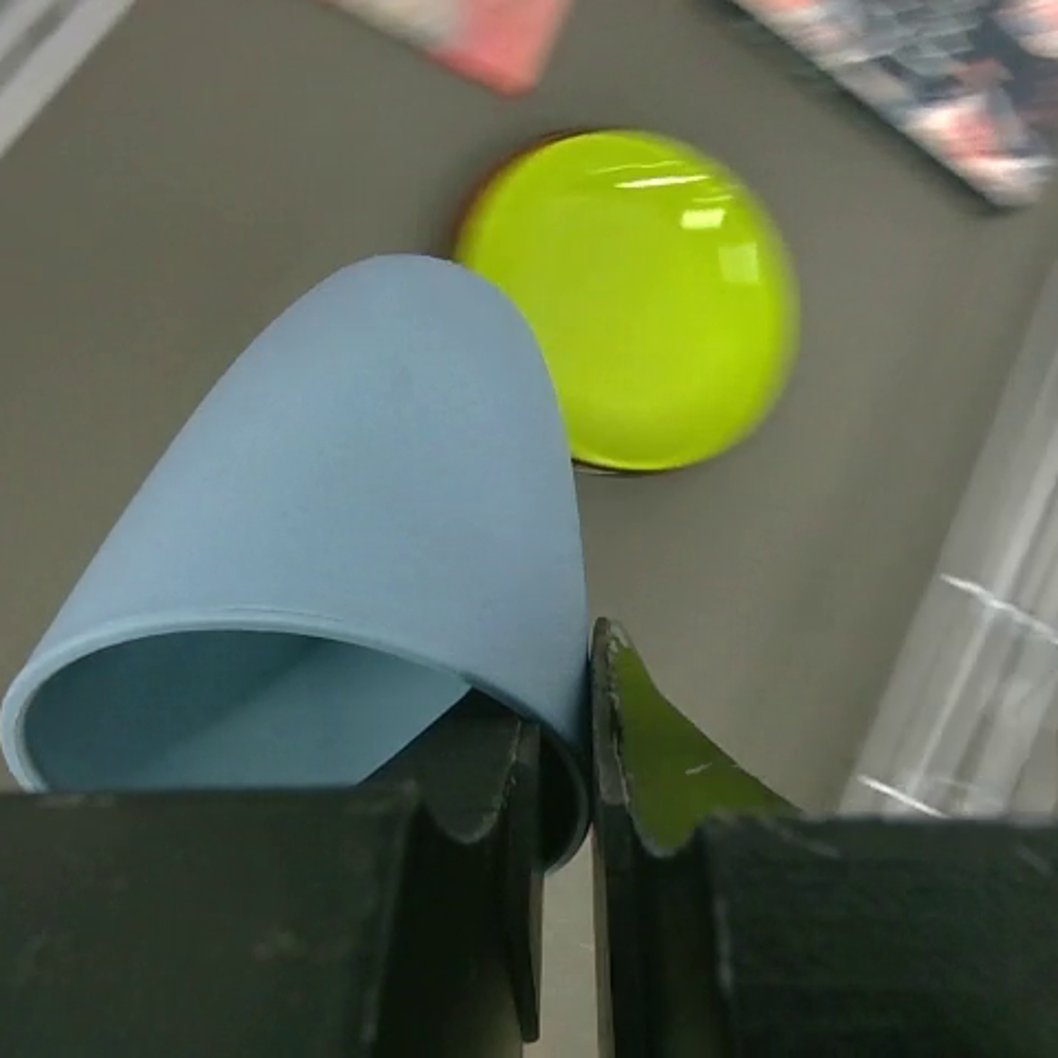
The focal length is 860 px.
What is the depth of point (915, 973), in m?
0.030
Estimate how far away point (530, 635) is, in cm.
10.8
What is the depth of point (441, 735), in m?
0.094
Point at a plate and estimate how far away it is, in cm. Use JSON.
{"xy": [642, 298], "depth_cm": 39.9}
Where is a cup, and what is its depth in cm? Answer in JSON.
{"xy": [322, 486], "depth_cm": 10.8}
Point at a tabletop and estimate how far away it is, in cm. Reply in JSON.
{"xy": [135, 287], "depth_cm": 36.4}
